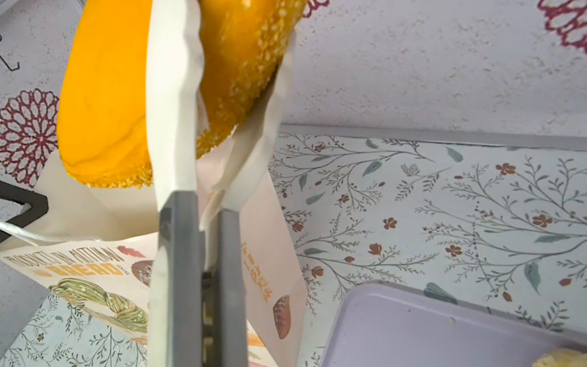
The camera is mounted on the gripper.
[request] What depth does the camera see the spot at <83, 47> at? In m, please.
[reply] Around 0.165 metres.
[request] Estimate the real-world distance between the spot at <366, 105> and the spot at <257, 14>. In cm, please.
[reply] Around 55.4 centimetres.
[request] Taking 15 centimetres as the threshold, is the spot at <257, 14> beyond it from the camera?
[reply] No.
